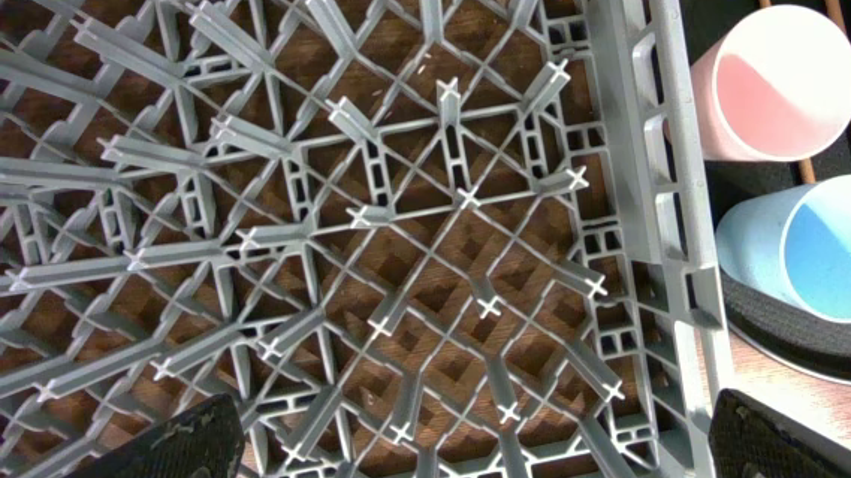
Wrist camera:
[request] Question for the scene: gripper goes 36 cm ahead in its facing direction — is the cup seen at [818, 241] still beyond it?
[reply] No
[request] Operator question: is the cup seen at [818, 241] on the right of the gripper?
[reply] Yes
